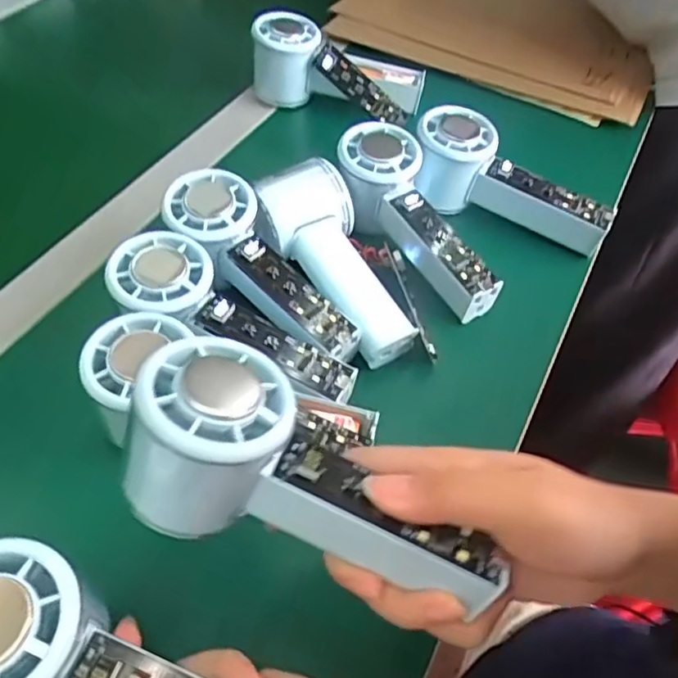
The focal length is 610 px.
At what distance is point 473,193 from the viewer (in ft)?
1.46

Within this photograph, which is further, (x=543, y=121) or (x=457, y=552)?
(x=543, y=121)

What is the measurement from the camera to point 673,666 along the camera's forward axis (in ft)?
0.86

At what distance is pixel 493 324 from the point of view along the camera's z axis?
408 mm

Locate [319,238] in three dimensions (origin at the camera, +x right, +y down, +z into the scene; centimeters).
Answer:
(-1.2, -6.4, 38.7)

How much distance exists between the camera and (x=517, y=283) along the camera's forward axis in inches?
16.95

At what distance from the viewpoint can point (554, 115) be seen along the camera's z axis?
1.848 ft

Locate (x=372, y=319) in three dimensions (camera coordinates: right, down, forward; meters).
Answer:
(0.021, -0.012, 0.378)

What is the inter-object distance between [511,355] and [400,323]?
80 millimetres

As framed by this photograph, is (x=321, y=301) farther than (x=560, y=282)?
No

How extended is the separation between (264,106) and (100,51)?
30.6 cm

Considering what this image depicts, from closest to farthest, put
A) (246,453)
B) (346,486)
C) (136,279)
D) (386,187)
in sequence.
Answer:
(246,453) < (346,486) < (136,279) < (386,187)

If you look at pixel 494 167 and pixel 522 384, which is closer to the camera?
pixel 522 384

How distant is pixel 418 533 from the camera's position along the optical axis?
8.85 inches

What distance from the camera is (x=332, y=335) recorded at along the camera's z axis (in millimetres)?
349

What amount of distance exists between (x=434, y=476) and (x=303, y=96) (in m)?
0.41

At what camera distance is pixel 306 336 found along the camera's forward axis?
0.35 metres

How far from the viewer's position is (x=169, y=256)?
343mm

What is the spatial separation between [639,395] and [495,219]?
1.376ft

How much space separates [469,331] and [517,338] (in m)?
0.03

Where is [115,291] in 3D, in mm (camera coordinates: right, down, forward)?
(-121, -26, 327)

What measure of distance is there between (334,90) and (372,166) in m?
0.15

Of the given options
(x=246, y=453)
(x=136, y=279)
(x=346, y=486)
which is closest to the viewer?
(x=246, y=453)
